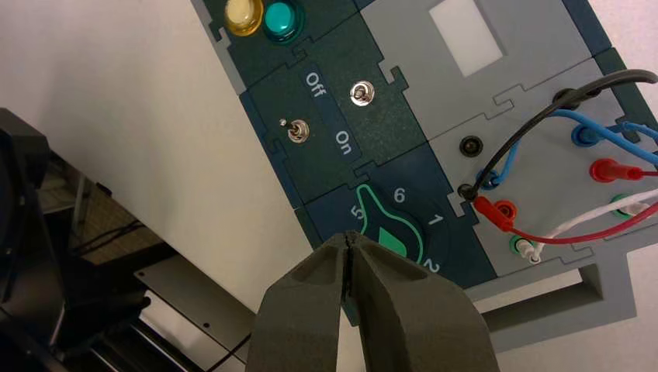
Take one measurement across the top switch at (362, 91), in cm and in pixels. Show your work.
Actual size: about 1.7 cm
Edge pixels: (362, 80), (362, 106)
Apparent size = 106 - 80 = 26 px
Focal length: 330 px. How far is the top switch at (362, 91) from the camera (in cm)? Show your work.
Depth = focal length * actual size / apparent size = 330 * 1.7 / 26 = 21.6 cm
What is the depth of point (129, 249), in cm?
58.9
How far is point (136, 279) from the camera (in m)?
0.541
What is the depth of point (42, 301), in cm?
34.3
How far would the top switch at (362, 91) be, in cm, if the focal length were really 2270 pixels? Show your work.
Depth = focal length * actual size / apparent size = 2270 * 1.7 / 26 = 148.4 cm
